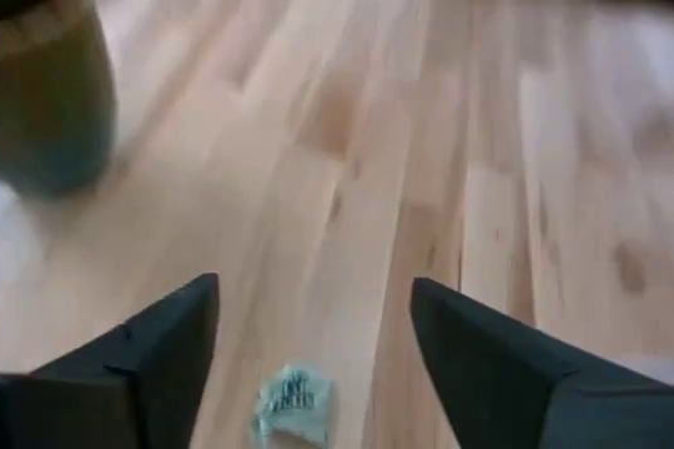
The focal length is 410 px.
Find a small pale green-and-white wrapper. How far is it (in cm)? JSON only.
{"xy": [291, 407], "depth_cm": 19.4}
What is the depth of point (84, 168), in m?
0.23
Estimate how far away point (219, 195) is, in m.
0.26
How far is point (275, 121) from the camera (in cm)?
30.5
